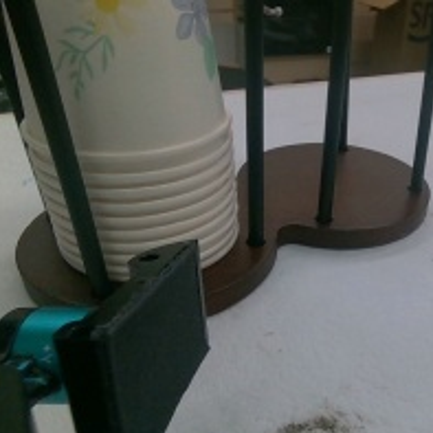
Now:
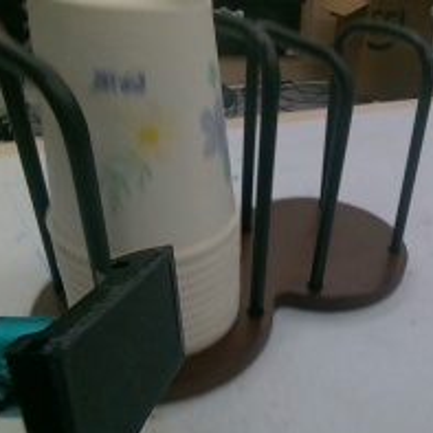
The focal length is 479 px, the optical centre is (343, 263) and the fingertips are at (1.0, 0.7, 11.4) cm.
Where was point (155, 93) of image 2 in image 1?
out of view
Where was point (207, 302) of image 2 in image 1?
[193, 216]
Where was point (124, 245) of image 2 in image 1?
[92, 139]
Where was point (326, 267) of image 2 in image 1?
[334, 198]
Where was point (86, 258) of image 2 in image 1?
[49, 155]
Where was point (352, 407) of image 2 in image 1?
[358, 339]
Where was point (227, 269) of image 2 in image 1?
[217, 180]
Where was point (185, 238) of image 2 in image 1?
[164, 135]
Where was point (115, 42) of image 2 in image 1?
out of view
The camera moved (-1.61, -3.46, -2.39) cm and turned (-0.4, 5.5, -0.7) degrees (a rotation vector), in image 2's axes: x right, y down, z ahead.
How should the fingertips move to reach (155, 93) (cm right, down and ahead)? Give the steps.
Match in image 1: out of view, so can't triangulate
Depth by eye ≈ 14.3 cm
Right of the camera = (x - centre x) * depth / focal length = (155 - 343) * 14.3 / 479 = -5.6 cm
Down from the camera = (y - centre y) * depth / focal length = (93 - 263) * 14.3 / 479 = -5.1 cm
From the fingertips = (right, down, depth) - fingertips = (-5.6, -5.1, 14.3) - (1.0, 0.7, 11.4) = (-6.6, -5.8, 2.9) cm
Between the fingers? no
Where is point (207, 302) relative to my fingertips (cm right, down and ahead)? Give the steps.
Match in image 1: (193, 216)
Lens distortion: small
With the camera's turn undone = (193, 216) rotated by (0.4, -5.5, 0.7) degrees = (141, 209)
Shift in y = 209 - 302 = -93 px
Pixels from centre = 209 - 263 = -54 px
Depth = (focal length * move down - pixels from centre * move ahead) / shift = (479 * (-3.46) - (-54) * (-2.39)) / (-93) = (-1657.34 - 129.06) / (-93) = -1786.4 / (-93) = 19.2 cm
Right of the camera = (x - centre x) * depth / focal length = (207 - 343) * 19.2 / 479 = -5.5 cm
Down from the camera = (y - centre y) * depth / focal length = (302 - 263) * 19.2 / 479 = 1.6 cm
From the fingertips = (right, down, depth) - fingertips = (-5.5, 1.6, 19.2) - (1.0, 0.7, 11.4) = (-6.5, 0.9, 7.8) cm
Between the fingers? no
